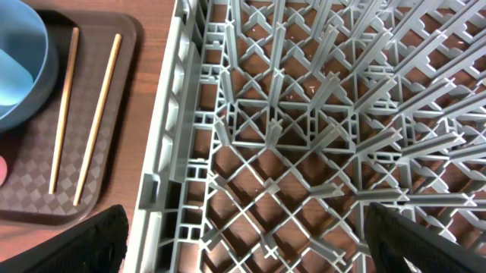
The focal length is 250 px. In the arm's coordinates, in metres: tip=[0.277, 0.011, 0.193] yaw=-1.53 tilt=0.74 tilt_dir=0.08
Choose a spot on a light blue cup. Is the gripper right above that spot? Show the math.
Light blue cup: pixel (29, 61)
Going straight down, the gripper lands at: (247, 218)
Gap right in the picture ≈ -0.316 m
Gap up in the picture ≈ 0.212 m
Picture right, in the arm's axes = (cos(yaw), sin(yaw)) = (cos(-1.53), sin(-1.53)) = (0.041, -0.999)
Picture up, in the arm's axes = (-sin(yaw), cos(yaw)) = (0.999, 0.041)
Move = gap right * picture right + gap up * picture up = -0.316 * (0.041, -0.999) + 0.212 * (0.999, 0.041) = (0.199, 0.324) m
New position = tip + move = (0.277, 0.011) + (0.199, 0.324) = (0.476, 0.335) m
Distance to move = sqrt(0.199^2 + 0.324^2) = 0.380 m
Lined up (within 0.02 m)? 0.380 >= 0.02, so no
